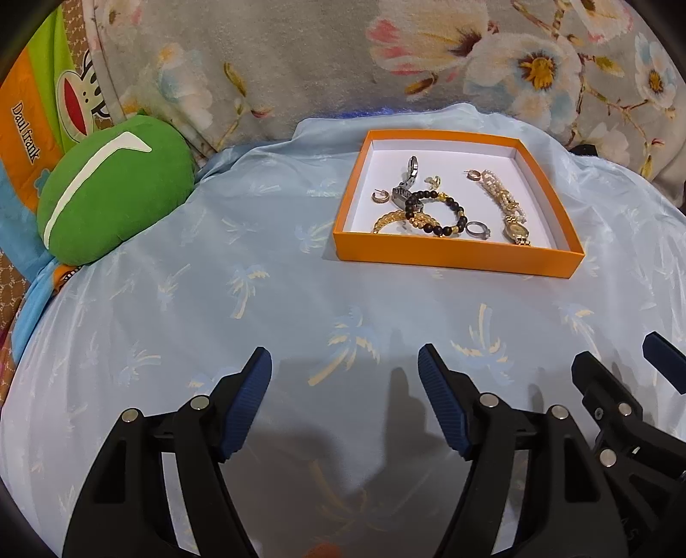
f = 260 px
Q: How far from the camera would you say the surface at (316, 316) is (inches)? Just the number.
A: 6.9
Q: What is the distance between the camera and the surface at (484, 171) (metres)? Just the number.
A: 0.244
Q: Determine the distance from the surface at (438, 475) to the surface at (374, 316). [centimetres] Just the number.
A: 10.5
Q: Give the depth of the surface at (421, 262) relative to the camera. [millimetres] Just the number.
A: 193
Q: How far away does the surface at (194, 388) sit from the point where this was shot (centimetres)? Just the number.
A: 14.1
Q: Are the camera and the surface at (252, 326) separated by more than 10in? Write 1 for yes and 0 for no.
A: 0
